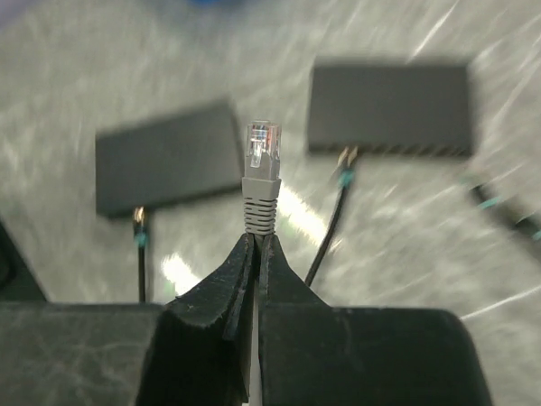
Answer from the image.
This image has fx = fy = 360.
Q1. How far from the camera would you say the spot at (443, 245) is? Give it in inches. Tell me briefly.
A1. 12.6 inches, roughly.

Q2. How far from the camera would you say the spot at (49, 59) is? Give it in inches. Tell me briefly.
A2. 18.8 inches, roughly.

Q3. How far from the camera would you say the spot at (51, 286) is? Give it in inches. Tell me briefly.
A3. 14.9 inches, roughly.

Q4. How far from the camera would you say the spot at (77, 90) is? Give it in inches. Tell me briefly.
A4. 17.8 inches, roughly.

Q5. How far from the camera would you say the spot at (286, 371) is? Give it in inches. Tell me briefly.
A5. 1.2 inches, roughly.

Q6. How far from the camera would you say the spot at (112, 140) is? Give it in inches. Tell me briefly.
A6. 15.3 inches, roughly.

Q7. How far does the camera sit from the spot at (114, 95)? Give it in inches. Tell me briefly.
A7. The camera is 17.3 inches from the spot at (114, 95).

